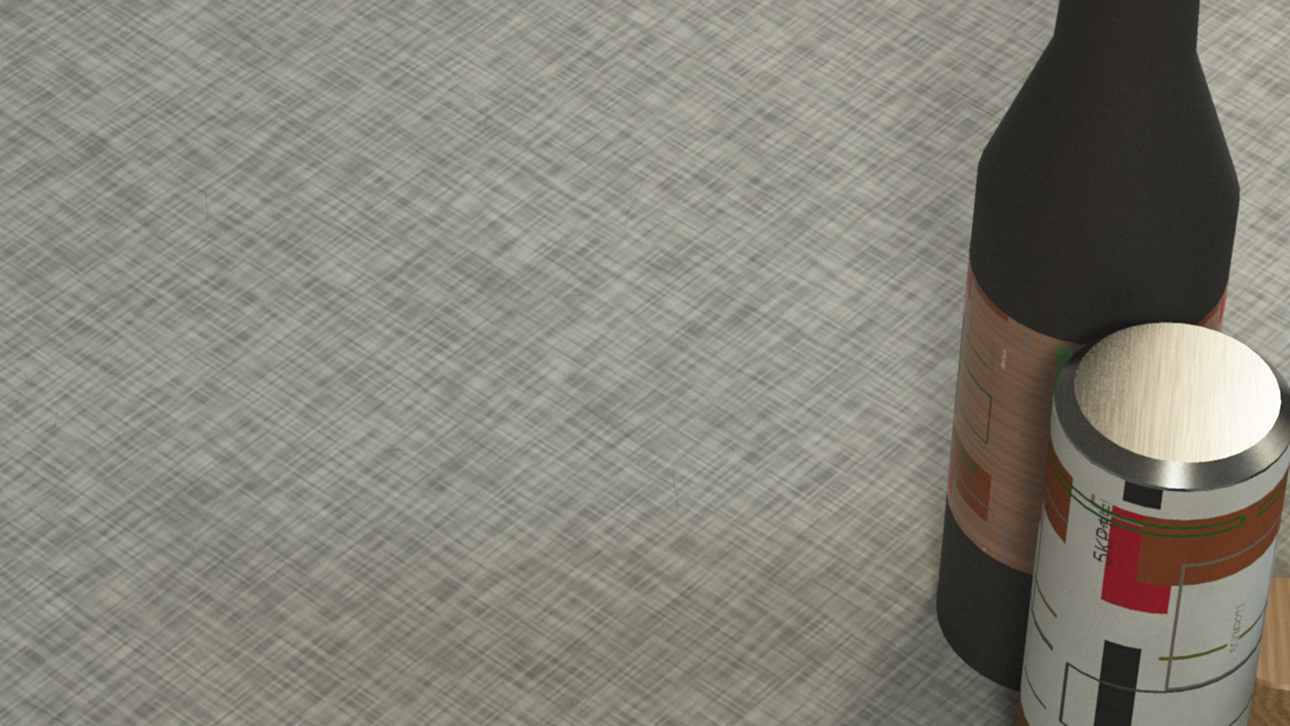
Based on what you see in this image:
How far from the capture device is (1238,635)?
108.9 cm

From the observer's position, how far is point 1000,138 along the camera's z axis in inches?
43.41

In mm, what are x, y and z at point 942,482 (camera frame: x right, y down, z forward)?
(75, 30, 1237)

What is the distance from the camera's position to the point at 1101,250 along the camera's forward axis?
1.087 m

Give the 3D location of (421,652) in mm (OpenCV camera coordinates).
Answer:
(-54, 70, 1188)

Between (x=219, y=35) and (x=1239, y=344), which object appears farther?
(x=219, y=35)

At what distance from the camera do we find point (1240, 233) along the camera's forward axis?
1.312 m

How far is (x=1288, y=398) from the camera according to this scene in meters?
1.068

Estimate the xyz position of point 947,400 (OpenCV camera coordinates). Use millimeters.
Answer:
(78, 10, 1260)

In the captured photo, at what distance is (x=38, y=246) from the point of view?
4.248 ft

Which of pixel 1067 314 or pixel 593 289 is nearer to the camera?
pixel 1067 314

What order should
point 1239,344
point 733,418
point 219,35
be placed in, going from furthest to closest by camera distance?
point 219,35, point 733,418, point 1239,344

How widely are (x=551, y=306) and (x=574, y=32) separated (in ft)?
0.379

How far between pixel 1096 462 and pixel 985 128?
0.984 ft

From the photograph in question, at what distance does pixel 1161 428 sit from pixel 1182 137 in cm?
6.9

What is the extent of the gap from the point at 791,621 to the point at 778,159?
0.176 meters

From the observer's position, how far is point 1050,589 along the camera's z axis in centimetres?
109.1

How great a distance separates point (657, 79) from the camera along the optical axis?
4.441 feet

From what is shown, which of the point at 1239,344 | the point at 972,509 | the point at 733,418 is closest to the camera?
the point at 1239,344

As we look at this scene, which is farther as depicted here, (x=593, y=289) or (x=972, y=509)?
(x=593, y=289)

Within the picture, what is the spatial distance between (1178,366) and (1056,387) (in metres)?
0.027

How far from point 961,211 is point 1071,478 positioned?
10.21 inches

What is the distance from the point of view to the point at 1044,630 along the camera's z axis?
1.101 meters
